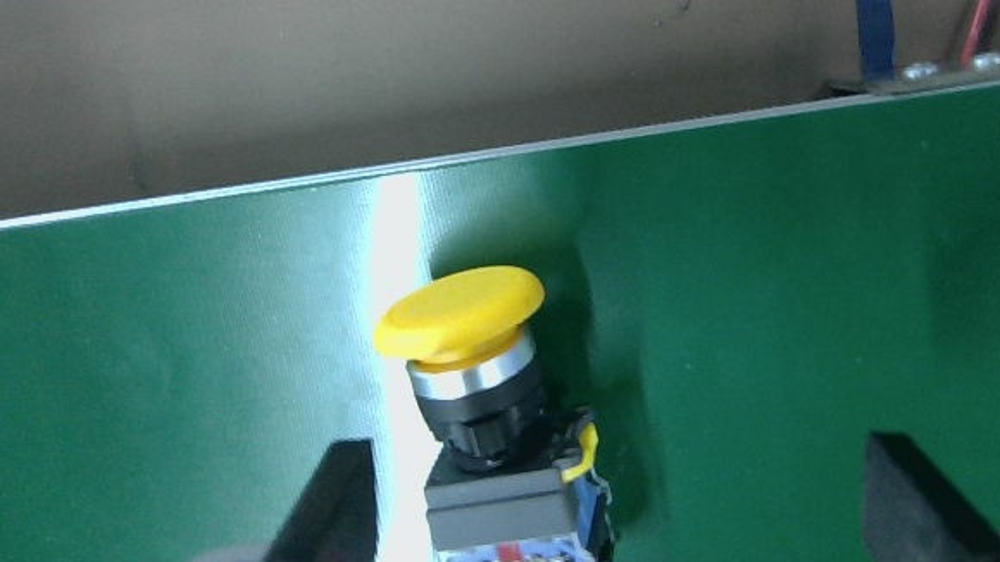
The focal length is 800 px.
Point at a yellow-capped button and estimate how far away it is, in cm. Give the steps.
Position in the image: (461, 319)
Edge pixels: (378, 347), (543, 292)
Span in the image = √((543 - 378)² + (347 - 292)²) = 174 px
Actual span ≈ 3.9 cm
Depth = focal length × actual span / span in the image = 800 × 3.9 / 174 = 17.9 cm
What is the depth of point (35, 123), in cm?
29.5
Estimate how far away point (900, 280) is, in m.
0.182
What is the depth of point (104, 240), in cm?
21.6
